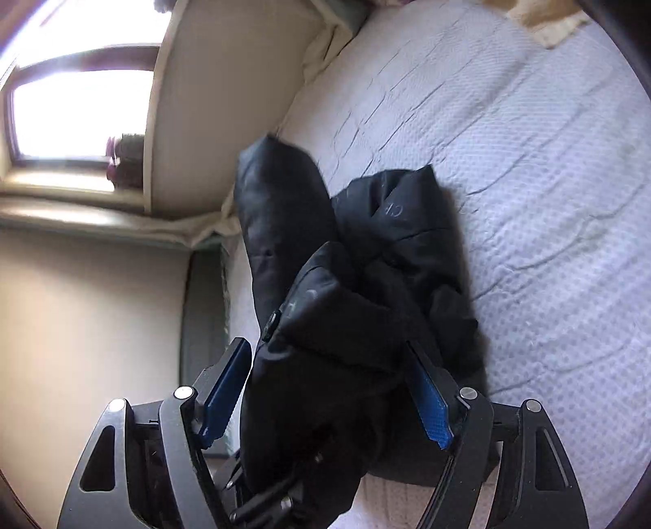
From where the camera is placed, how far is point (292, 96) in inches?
25.09

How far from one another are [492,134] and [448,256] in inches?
4.17

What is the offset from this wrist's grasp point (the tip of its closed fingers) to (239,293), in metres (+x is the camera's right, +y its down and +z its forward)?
(-0.325, 0.020, 0.809)

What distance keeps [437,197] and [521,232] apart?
7.4cm

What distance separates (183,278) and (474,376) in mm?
1348

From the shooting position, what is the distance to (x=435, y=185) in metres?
0.179

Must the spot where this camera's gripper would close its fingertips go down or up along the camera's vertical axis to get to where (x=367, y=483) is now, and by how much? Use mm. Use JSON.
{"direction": "down", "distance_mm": 181}

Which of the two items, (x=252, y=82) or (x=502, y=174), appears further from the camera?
(x=252, y=82)

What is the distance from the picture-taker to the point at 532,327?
4.26 inches

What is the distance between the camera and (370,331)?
98 millimetres

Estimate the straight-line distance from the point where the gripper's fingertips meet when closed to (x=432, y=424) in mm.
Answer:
72

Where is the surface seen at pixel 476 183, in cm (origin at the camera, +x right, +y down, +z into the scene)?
(11.6, -7.2, 15.4)

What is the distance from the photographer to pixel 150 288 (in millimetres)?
1095

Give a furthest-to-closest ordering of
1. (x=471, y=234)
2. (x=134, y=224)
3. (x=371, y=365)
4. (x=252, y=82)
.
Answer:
1. (x=134, y=224)
2. (x=252, y=82)
3. (x=471, y=234)
4. (x=371, y=365)

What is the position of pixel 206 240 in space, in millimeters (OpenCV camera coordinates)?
(-511, -167, 1008)

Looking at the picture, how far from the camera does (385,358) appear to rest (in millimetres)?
101

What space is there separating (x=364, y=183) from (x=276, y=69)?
2.072 ft

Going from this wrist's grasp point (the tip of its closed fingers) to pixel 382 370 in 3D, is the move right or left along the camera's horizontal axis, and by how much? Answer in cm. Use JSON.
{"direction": "right", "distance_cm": 2.5}

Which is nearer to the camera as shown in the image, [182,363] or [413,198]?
[413,198]

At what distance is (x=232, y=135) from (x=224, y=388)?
0.892m

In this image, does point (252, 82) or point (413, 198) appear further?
point (252, 82)

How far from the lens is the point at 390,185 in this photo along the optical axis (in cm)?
20.9

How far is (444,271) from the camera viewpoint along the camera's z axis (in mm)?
160

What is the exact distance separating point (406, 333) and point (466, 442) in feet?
0.207

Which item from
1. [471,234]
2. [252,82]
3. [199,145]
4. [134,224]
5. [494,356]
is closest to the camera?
[494,356]

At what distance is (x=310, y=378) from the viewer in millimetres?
93

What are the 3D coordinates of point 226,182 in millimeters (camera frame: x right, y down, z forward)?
(-395, -393, 918)
